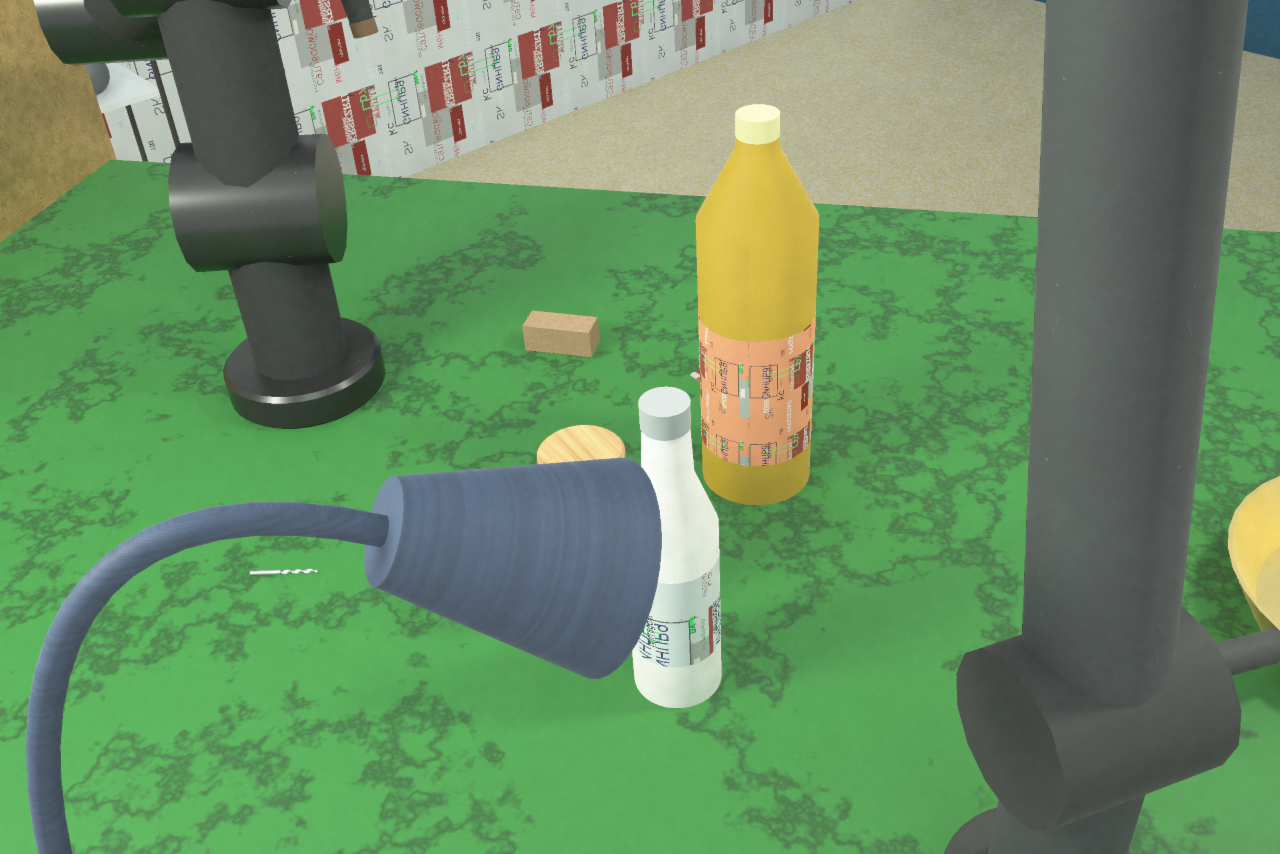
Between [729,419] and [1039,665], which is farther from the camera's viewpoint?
[729,419]

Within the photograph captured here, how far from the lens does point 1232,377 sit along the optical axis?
109.5 centimetres

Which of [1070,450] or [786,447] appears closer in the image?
[1070,450]

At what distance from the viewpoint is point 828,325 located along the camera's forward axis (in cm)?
119.7

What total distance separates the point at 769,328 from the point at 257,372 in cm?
49.5

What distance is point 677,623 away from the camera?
781mm

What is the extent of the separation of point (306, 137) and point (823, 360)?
496 mm

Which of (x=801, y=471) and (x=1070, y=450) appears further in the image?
(x=801, y=471)

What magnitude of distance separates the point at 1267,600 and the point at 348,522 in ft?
2.319

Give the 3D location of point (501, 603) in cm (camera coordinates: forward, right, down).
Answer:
(43.8, -4.9, 6.2)

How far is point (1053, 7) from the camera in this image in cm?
43.5

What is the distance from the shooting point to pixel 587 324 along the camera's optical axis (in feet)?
3.827

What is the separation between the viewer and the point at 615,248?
1342mm

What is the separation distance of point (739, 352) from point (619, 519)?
47.3 centimetres

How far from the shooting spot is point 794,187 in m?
0.856

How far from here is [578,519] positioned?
1.456ft

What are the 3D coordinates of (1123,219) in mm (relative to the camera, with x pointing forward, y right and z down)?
(443, 173, -74)
